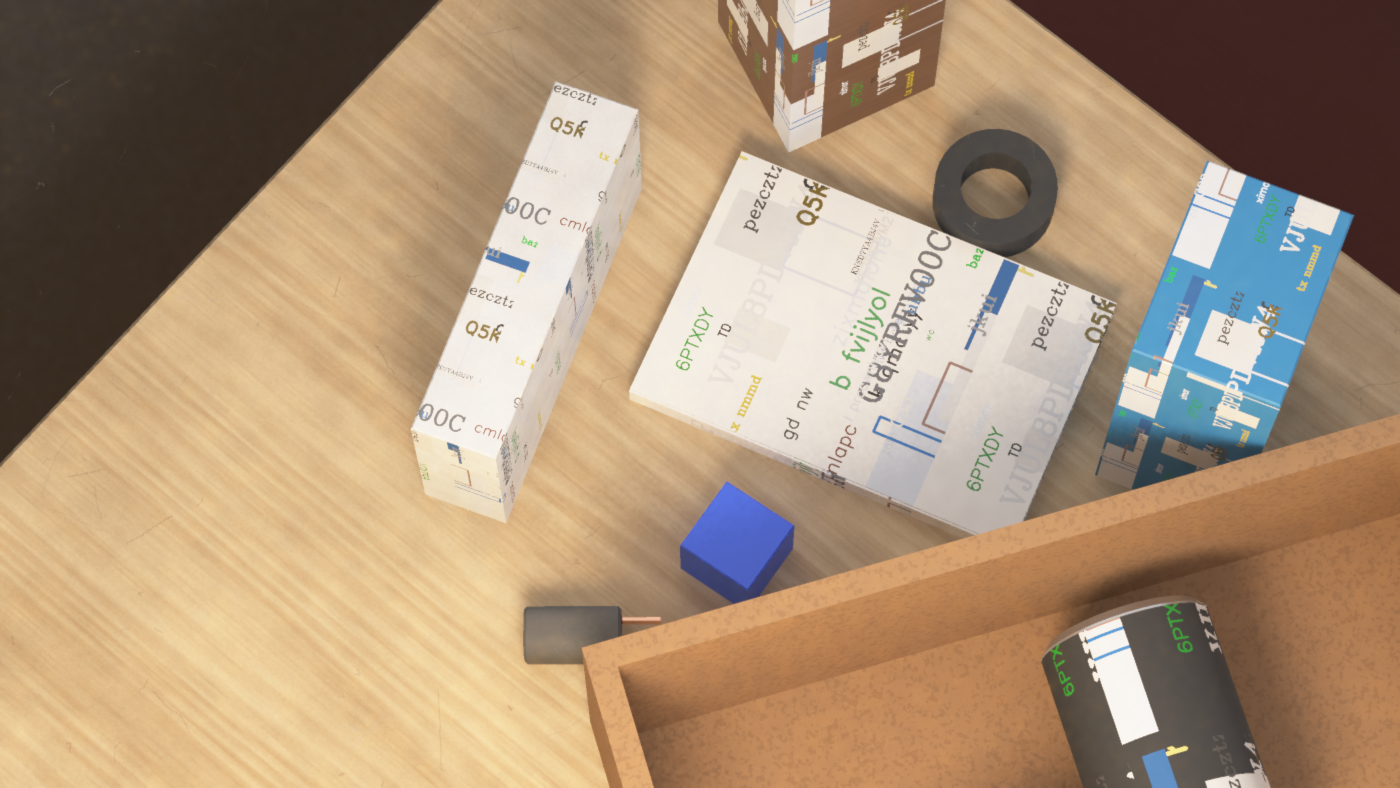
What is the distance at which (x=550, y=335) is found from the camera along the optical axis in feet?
5.593

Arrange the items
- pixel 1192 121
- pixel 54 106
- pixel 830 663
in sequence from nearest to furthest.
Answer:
1. pixel 830 663
2. pixel 54 106
3. pixel 1192 121

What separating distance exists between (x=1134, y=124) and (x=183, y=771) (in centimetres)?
51.7

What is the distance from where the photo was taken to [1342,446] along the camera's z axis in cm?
164.7

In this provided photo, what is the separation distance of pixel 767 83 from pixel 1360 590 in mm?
345

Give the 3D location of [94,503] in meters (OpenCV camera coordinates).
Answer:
(-0.267, 0.048, 1.766)

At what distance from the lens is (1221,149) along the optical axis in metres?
2.661

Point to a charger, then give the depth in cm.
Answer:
[571, 631], 172.1 cm

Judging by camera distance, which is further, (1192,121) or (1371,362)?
(1192,121)

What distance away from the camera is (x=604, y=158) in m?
1.719

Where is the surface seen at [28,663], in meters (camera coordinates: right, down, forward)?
(-0.292, 0.117, 1.743)

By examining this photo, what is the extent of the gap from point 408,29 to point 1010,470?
23.70 inches

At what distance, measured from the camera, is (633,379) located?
178.4cm

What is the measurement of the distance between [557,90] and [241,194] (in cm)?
48.8

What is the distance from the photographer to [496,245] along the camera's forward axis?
1.706 m

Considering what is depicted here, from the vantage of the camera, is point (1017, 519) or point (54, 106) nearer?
point (1017, 519)

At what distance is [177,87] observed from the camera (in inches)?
78.98

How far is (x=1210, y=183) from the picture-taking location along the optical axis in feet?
5.371
